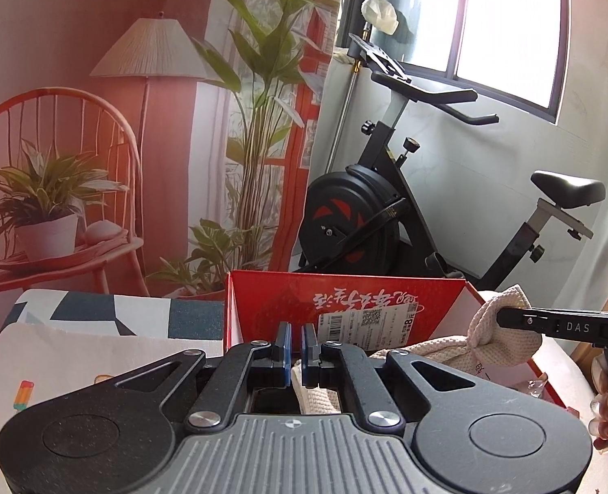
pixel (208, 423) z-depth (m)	0.06
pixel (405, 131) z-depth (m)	1.06
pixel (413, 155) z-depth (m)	1.06
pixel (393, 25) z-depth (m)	0.99
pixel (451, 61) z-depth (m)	0.94
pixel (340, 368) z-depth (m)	0.09
